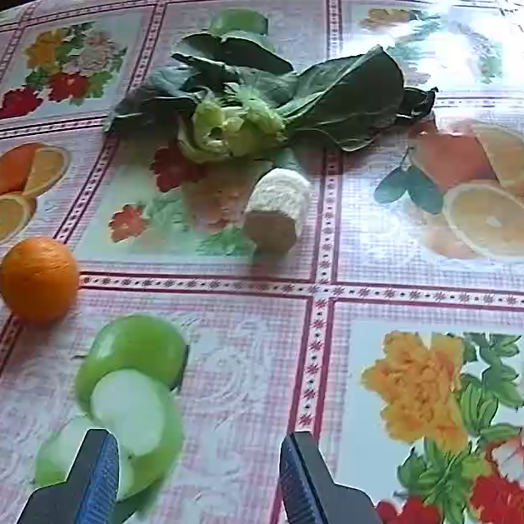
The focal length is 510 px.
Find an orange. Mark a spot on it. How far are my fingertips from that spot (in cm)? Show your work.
Where the fingertips would meet: pixel (198, 452), depth ≈ 12.9 cm
Orange: pixel (40, 274), depth ≈ 18.9 cm
Forward = object depth - fingertip depth = 18.9 - 12.9 = 6.0 cm
Right of the fingertips ≈ -6.0 cm
Down from the fingertips ≈ -5.1 cm
Total distance = sqrt(forward^2 + right^2 + down^2) = sqrt(6.0^2 + (-6.0)^2 + (-5.1)^2) = 9.9 cm
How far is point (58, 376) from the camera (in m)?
0.187
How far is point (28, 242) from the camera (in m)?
0.194
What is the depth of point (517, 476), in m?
0.123
